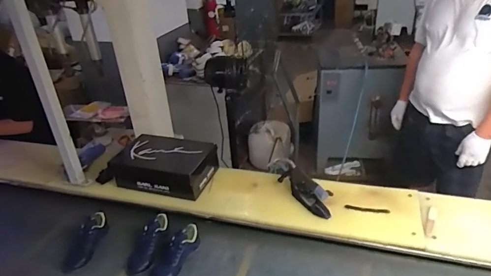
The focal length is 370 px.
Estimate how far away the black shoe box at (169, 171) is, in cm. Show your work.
Edge pixels: (112, 157), (213, 174)
Real span ≈ 40.0 cm
Span in pixels = sqrt((213 - 112)^2 + (174 - 157)^2) = 102 px
Depth = focal length * real span / span in pixels = 370 * 40.0 / 102 = 145.1 cm
